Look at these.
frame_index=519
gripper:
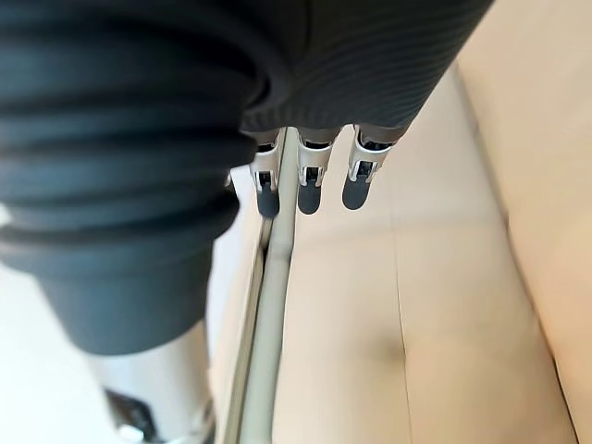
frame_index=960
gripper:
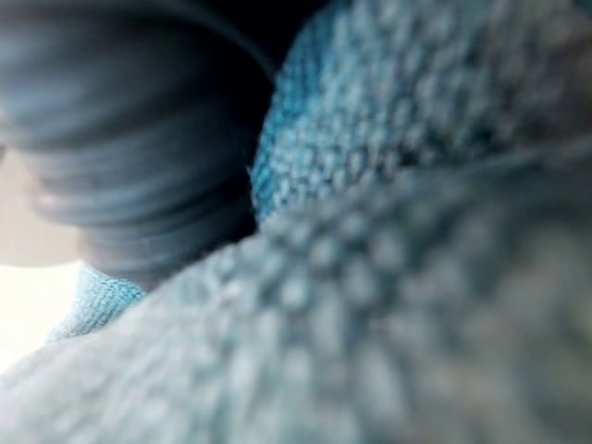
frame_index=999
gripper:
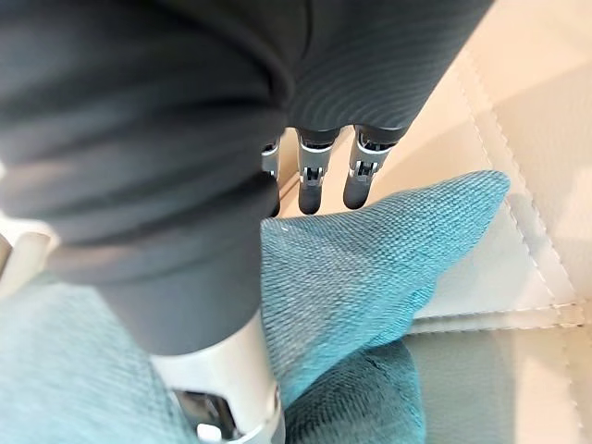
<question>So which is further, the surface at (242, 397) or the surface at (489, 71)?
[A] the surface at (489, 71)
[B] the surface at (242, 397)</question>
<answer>[A] the surface at (489, 71)</answer>
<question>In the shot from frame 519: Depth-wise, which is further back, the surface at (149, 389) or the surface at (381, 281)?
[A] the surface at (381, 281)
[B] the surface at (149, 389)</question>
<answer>[A] the surface at (381, 281)</answer>
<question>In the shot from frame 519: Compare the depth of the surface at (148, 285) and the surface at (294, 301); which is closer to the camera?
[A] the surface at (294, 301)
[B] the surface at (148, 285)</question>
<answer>[B] the surface at (148, 285)</answer>
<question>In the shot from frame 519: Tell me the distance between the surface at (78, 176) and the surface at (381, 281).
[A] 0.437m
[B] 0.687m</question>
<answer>[A] 0.437m</answer>
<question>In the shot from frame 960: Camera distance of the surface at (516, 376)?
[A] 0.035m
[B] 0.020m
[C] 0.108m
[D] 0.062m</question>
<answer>[B] 0.020m</answer>
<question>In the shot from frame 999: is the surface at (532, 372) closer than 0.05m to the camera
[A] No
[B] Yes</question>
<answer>[A] No</answer>
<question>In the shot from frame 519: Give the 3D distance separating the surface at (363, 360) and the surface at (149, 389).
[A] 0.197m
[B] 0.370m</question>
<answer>[B] 0.370m</answer>
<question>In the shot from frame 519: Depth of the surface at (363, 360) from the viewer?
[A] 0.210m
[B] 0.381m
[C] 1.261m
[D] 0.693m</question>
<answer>[B] 0.381m</answer>
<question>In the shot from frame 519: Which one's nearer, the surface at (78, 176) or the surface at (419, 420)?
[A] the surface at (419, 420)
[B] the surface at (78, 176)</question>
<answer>[B] the surface at (78, 176)</answer>
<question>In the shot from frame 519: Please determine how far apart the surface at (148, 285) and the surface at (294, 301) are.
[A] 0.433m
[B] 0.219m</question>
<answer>[A] 0.433m</answer>
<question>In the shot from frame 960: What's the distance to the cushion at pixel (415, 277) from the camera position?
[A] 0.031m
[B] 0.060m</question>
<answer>[A] 0.031m</answer>
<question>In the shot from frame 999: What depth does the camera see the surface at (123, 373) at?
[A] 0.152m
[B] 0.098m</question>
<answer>[B] 0.098m</answer>
